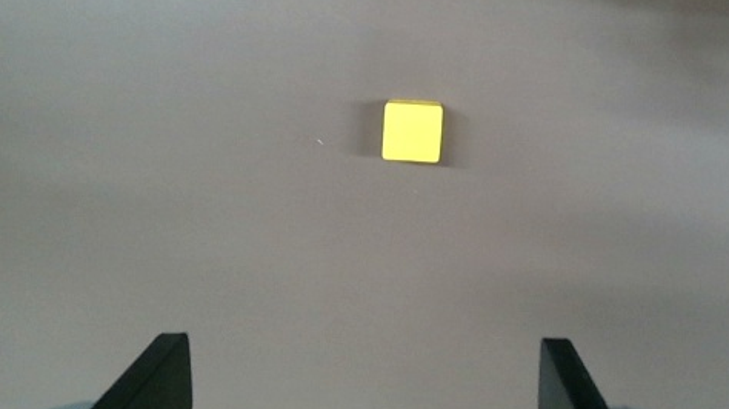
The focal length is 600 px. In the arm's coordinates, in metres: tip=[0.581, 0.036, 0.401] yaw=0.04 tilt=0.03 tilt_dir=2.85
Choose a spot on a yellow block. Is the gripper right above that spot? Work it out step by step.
Yellow block: at (414, 122)
Going straight down, the gripper lands at: (406, 162)
Error right in the image ≈ 0.006 m
Error up in the image ≈ 0.035 m
Image right, in the arm's axes = (cos(yaw), sin(yaw)) = (cos(0.04), sin(0.04)) = (0.999, 0.040)
Image up, in the arm's axes = (-sin(yaw), cos(yaw)) = (-0.040, 0.999)
Move = error right · image right + error up · image up = 0.006 · (0.999, 0.040) + 0.035 · (-0.040, 0.999) = (0.005, 0.035) m
Goal = tip + move = (0.581, 0.036) + (0.005, 0.035) = (0.586, 0.071) m
Distance to move = √(0.005² + 0.035²) = 0.035 m
Lined up (within 0.02 m)? 0.035 ≥ 0.02, so no
